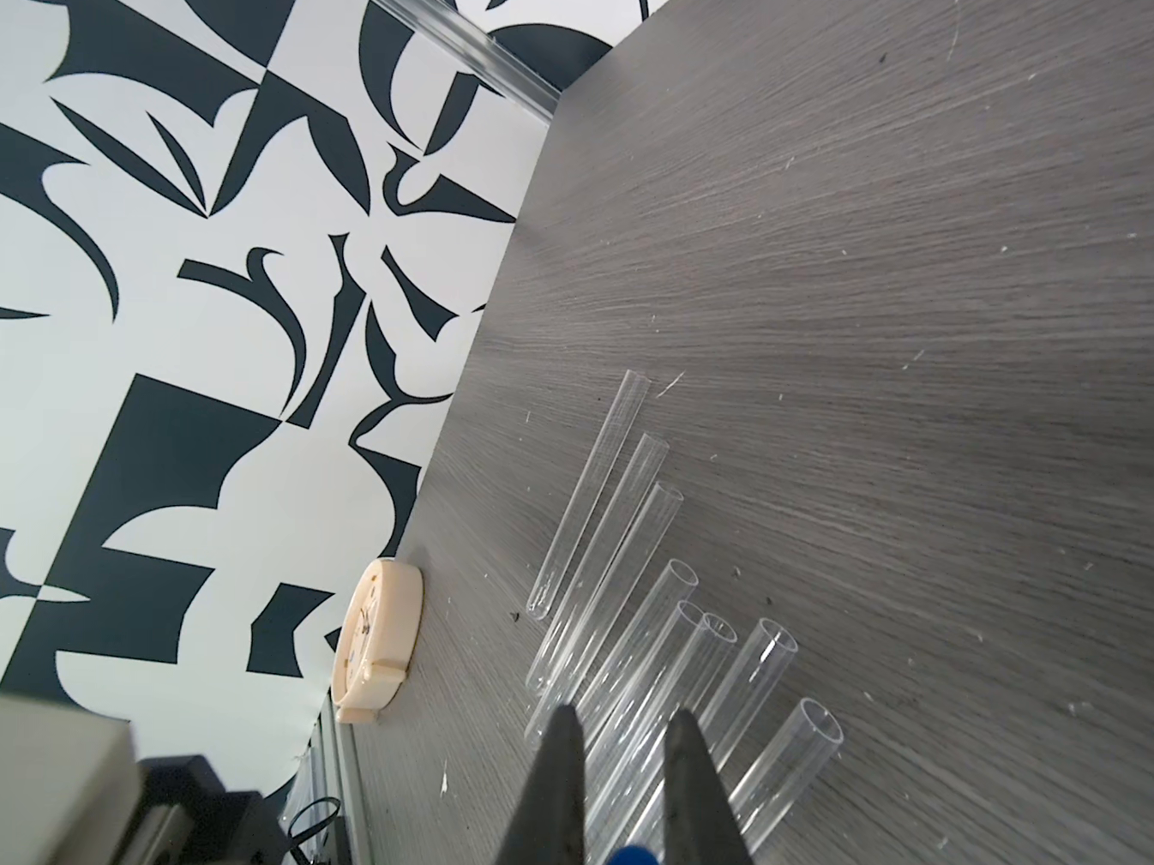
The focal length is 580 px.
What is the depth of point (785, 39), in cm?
34.7
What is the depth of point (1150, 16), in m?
0.176
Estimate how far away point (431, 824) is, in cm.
39.5
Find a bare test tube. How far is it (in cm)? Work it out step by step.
Location: (619, 417)
Opposite edges: (533, 615), (639, 374)
Apparent size = √((639 - 533)² + (615 - 374)²) = 263 px
True size ≈ 16.0 cm
Distance = focal length · true size / apparent size = 580 · 16.0 / 263 = 35.3 cm
